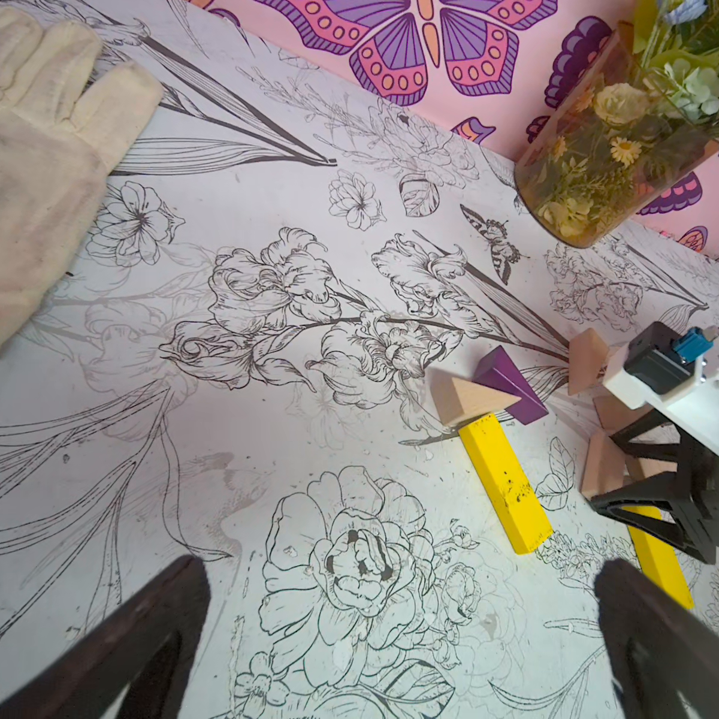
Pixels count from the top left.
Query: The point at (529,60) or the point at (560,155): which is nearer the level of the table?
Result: the point at (560,155)
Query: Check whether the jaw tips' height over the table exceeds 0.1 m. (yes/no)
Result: yes
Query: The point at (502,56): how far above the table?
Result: 0.083 m
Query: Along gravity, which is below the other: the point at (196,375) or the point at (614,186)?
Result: the point at (196,375)
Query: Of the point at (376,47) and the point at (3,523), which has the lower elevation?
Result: the point at (3,523)
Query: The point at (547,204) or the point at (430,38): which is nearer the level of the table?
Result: the point at (547,204)
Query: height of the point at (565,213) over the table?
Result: 0.027 m
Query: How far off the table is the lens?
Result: 0.244 m
